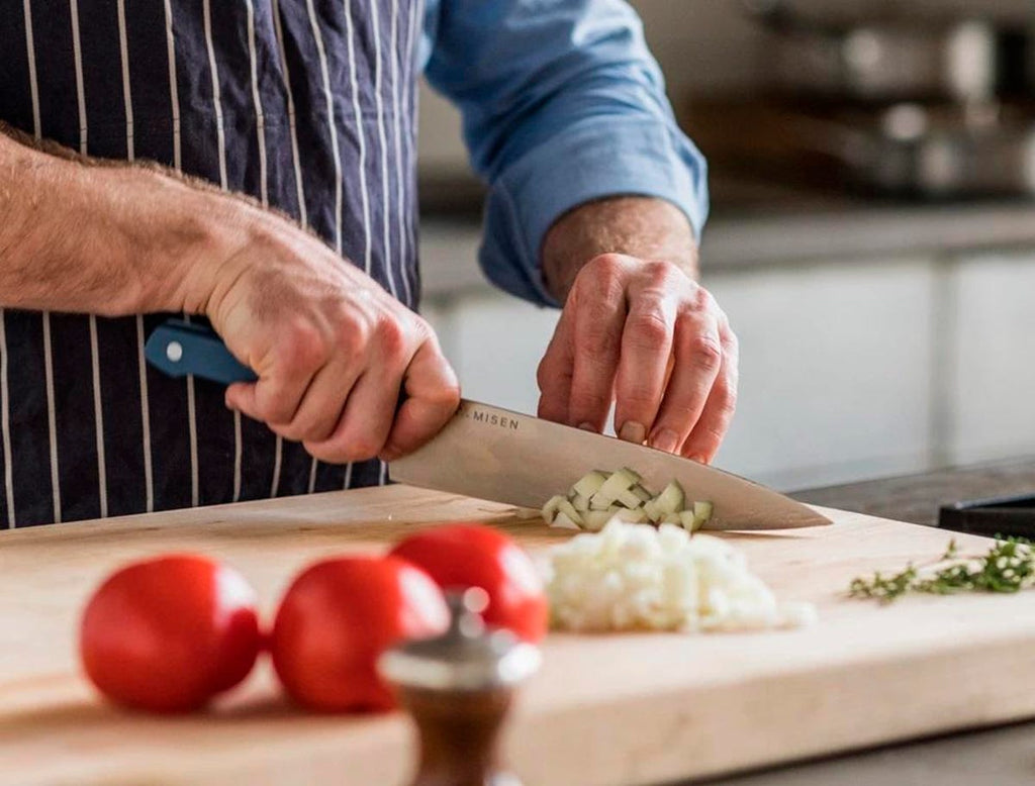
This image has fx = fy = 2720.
How broad is the red tomato near (169, 633), in cm? Tell me briefly.
Probably around 6.4 cm.

Okay, and how long is the chopped onion pile near (659, 583), in cm? Tell me briefly.
About 10.7 cm, I think.

The chef's knife near (516, 449) is how far from the camera, in cm? Tell me briefly.
Approximately 129.3 cm.

The chef's knife near (516, 449) length, in cm? Tell me briefly.
My estimate is 33.4 cm.

Between the red tomato near (169, 633) and the shirt cuff near (578, 184), what's closest to the camera? Tell me briefly.
The closer one is the red tomato.

What does the shirt cuff near (578, 184) measure across, in cm? Tell me briefly.
Just about 13.0 cm.

How wide does the chef's knife near (516, 449) measure, in cm? Tell me briefly.
It's about 4.0 cm across.

For this image, determine the depth of the chopped onion pile near (659, 583). [cm] Tell me briefly.
Approximately 106.7 cm.

